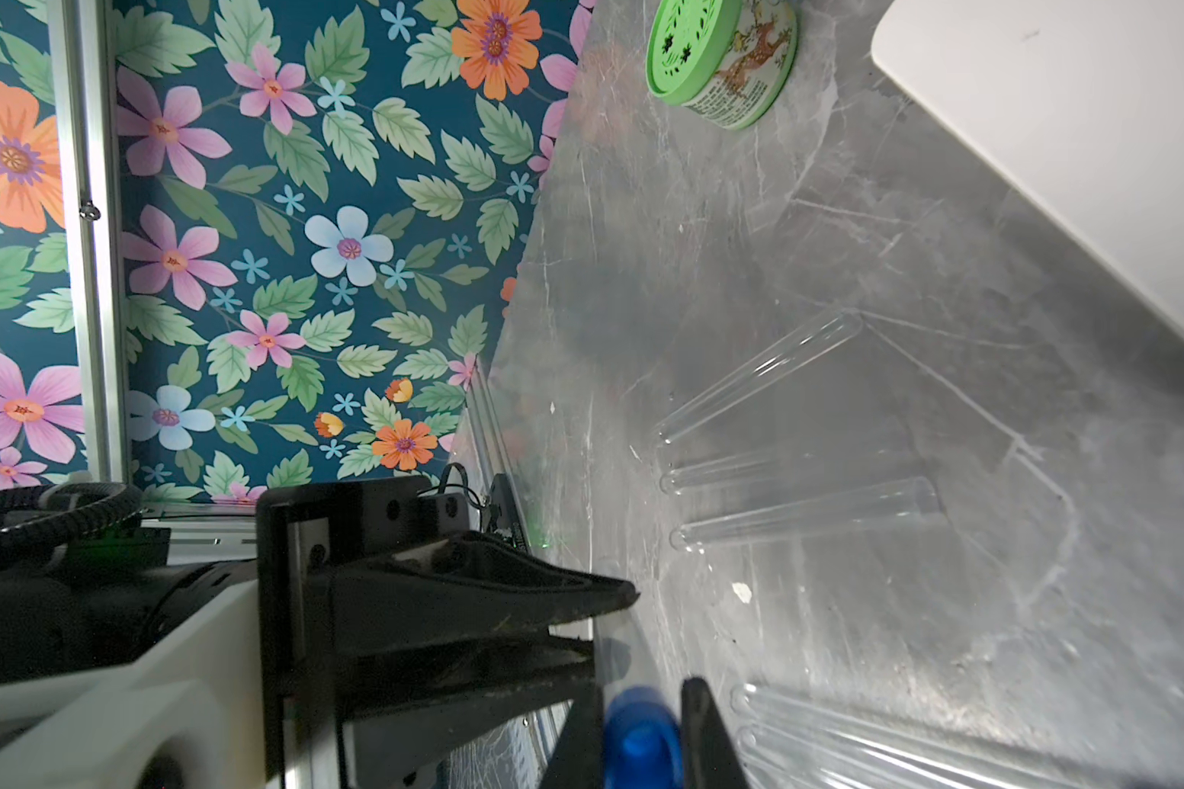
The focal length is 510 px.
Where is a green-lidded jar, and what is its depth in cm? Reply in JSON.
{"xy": [723, 33], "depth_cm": 24.0}
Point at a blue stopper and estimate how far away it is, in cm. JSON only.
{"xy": [642, 736], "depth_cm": 8.8}
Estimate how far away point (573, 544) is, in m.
0.41
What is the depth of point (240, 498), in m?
0.74
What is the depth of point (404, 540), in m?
0.18
